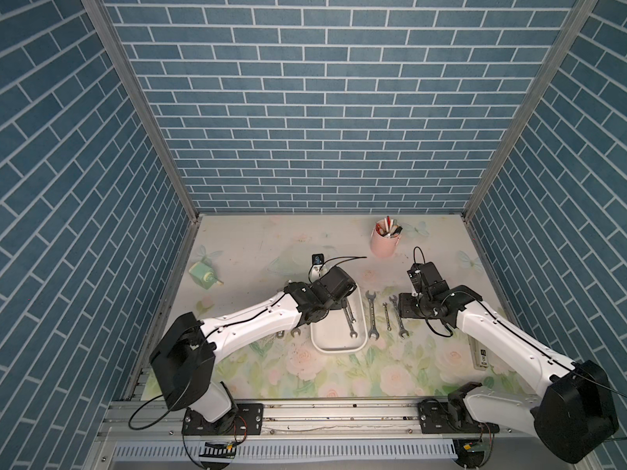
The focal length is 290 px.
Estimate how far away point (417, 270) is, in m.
0.664
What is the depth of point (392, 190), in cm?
117.9
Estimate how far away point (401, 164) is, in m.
1.078
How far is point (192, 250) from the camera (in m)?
1.111
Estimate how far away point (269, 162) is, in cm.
106.9
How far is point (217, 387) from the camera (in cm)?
57.8
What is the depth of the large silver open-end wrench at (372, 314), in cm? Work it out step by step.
Edges: (371, 294), (374, 334)
Actual size ~ 13.3 cm
Size in pixels = sqrt((374 - 371)**2 + (334 - 294)**2) = 40 px
Depth = focal length * actual size / size in pixels = 290 * 13.3 / 40 = 96.4 cm
